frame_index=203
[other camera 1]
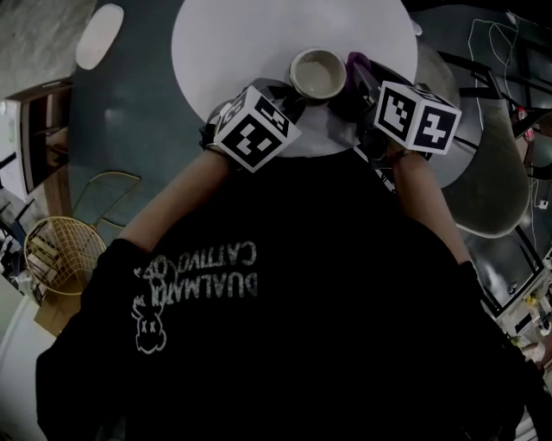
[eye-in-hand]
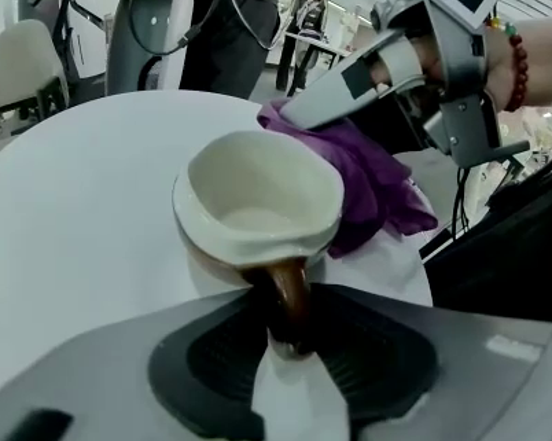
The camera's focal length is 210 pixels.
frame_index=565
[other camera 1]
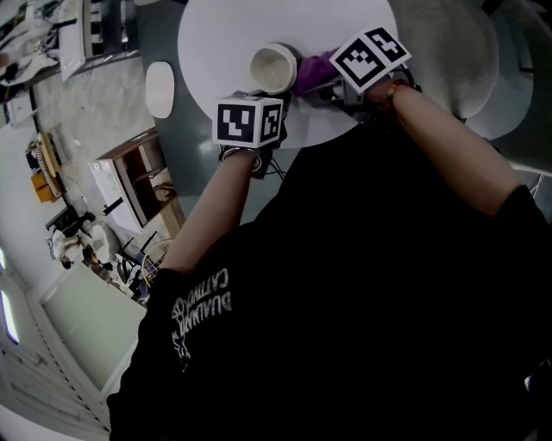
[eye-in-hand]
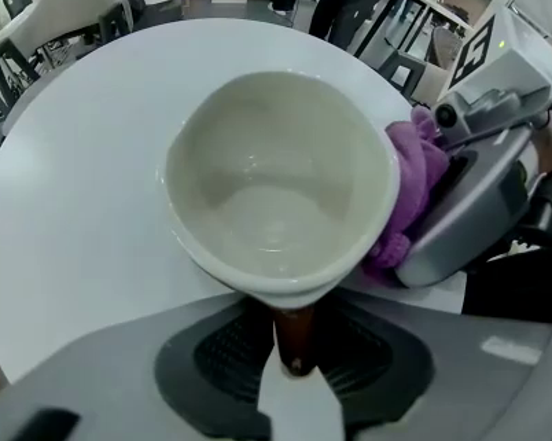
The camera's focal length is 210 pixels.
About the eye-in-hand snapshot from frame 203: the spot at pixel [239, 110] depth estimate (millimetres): 296
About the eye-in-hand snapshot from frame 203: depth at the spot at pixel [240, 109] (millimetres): 300
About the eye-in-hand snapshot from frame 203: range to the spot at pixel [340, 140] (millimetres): 137
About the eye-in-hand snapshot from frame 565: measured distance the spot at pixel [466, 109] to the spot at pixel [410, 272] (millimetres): 129
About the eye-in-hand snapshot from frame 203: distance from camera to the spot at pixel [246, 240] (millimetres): 97
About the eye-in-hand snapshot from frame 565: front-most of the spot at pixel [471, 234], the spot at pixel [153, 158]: spot at pixel [471, 234]
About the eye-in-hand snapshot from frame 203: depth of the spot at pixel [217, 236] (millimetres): 98
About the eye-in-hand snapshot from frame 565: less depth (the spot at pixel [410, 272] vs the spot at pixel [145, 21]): spot at pixel [410, 272]
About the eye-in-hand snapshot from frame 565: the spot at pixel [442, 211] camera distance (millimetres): 75
